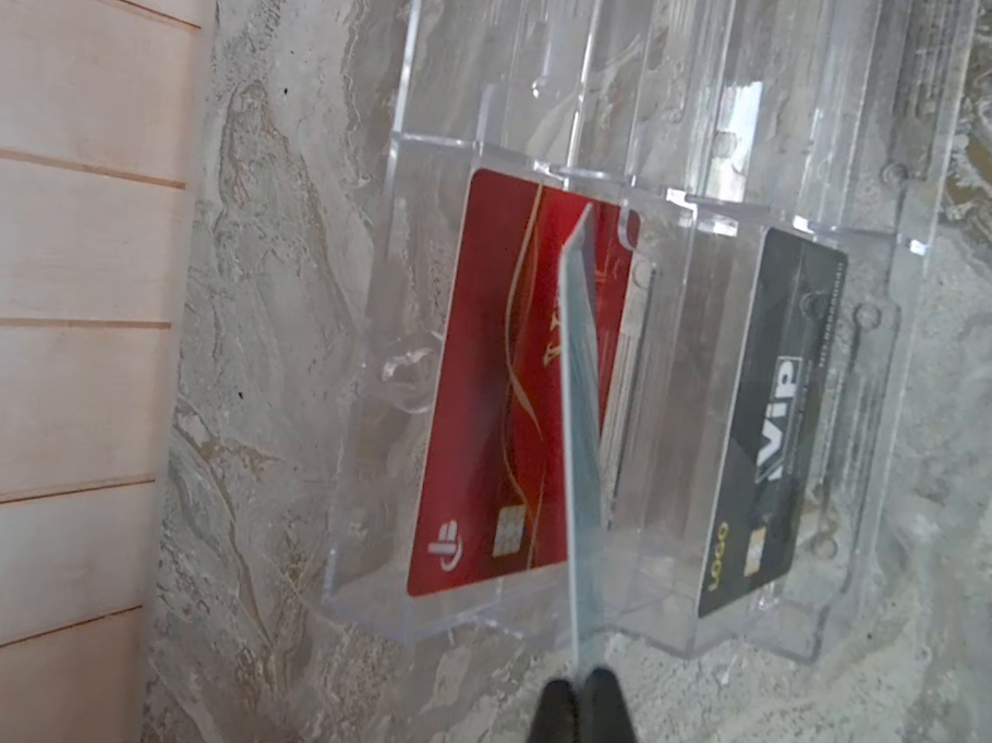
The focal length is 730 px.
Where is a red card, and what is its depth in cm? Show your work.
Position in the image: (494, 449)
Edge pixels: (494, 578), (555, 188)
Size in the image = √((555 - 494)² + (578 - 188)²) = 395 px
True size ≈ 8.3 cm
Distance from the camera = focal length × true size / size in the image = 730 × 8.3 / 395 = 15.3 cm
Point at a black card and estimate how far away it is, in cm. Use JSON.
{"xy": [799, 281], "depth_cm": 17.6}
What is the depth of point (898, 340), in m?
0.198
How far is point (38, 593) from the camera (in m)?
0.349
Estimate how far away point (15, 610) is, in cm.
34.2
